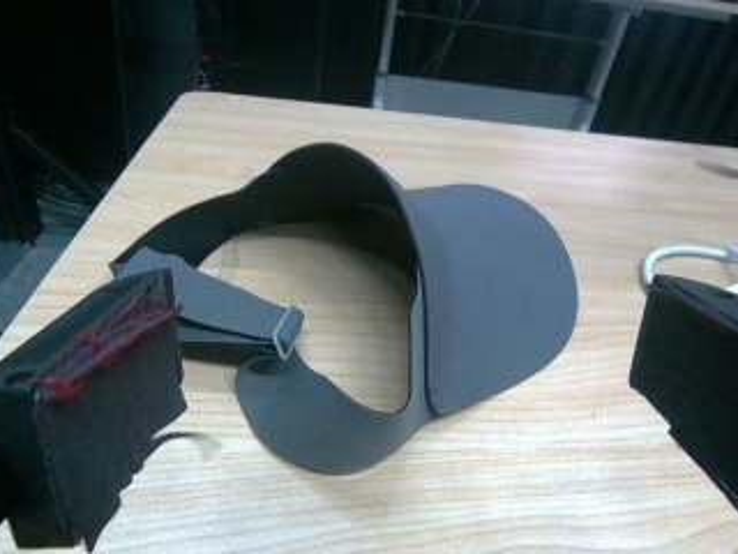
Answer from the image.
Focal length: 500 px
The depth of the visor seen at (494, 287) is 231 millimetres.
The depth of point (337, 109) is 513 millimetres.
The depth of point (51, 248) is 1268 millimetres.
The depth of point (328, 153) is 221 millimetres.
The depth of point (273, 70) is 1721 millimetres.
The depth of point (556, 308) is 247 millimetres.
